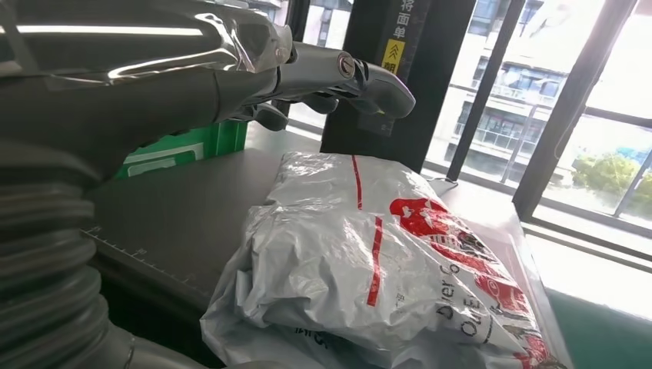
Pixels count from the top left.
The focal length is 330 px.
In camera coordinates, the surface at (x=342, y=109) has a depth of 464 millimeters.
